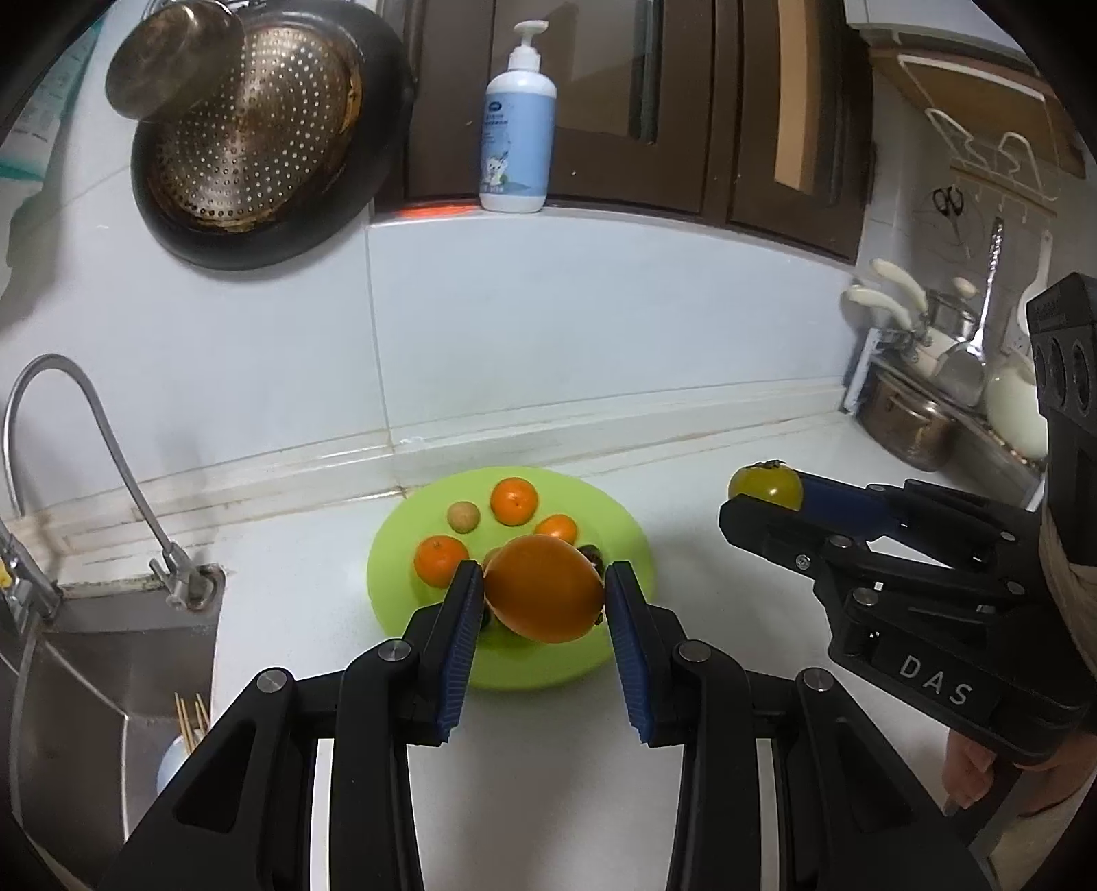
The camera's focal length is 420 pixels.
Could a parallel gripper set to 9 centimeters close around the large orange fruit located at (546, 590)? yes
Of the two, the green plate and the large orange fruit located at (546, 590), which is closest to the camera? the large orange fruit
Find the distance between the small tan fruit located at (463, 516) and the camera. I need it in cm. 34 centimeters
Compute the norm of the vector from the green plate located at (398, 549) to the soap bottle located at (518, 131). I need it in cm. 35 centimeters
